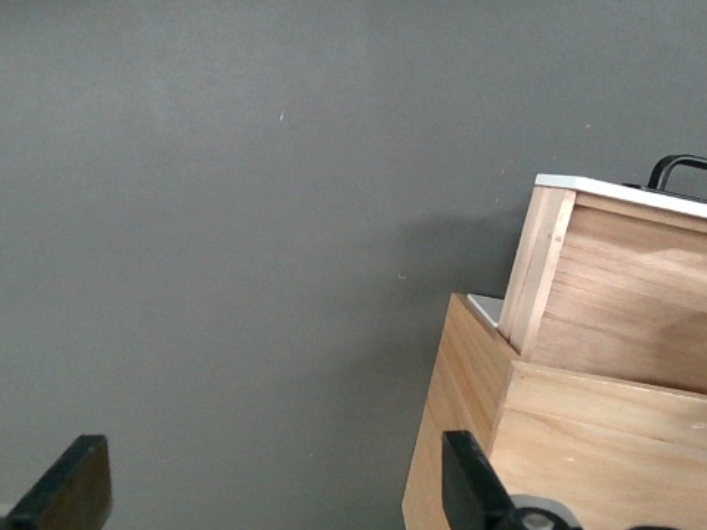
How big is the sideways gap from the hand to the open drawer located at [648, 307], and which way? Around 28.4 cm right.
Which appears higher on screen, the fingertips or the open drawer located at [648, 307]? In the photo, the open drawer located at [648, 307] appears higher than the fingertips.
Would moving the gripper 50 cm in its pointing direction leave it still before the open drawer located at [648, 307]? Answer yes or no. No
